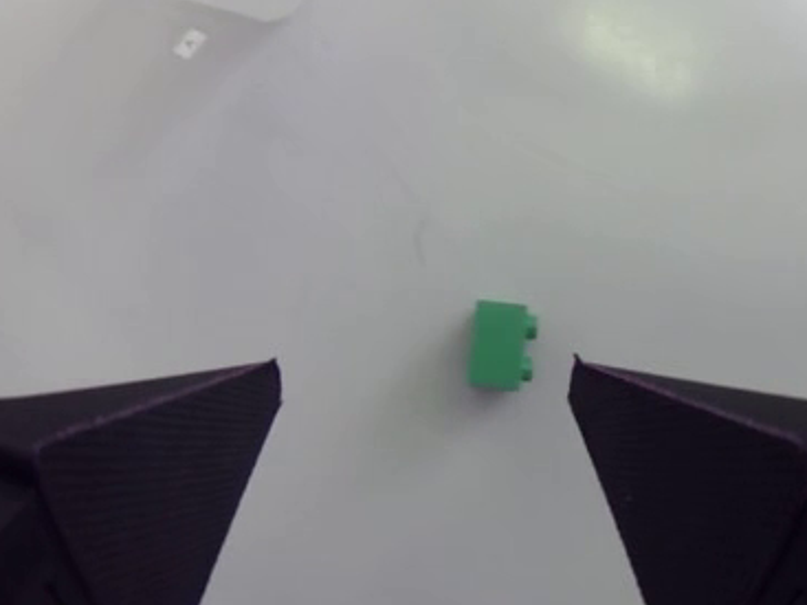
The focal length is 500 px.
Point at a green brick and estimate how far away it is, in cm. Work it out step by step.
Location: (502, 346)
Edge pixels: (499, 389), (506, 301)
Size in the image = √((506 − 499)² + (389 − 301)²) = 88 px
Real size ≈ 3.2 cm
Distance = focal length × real size ÷ size in the image = 500 × 3.2 ÷ 88 = 18.2 cm
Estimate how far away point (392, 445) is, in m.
0.20
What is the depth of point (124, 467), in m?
0.05
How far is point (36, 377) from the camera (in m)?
0.24
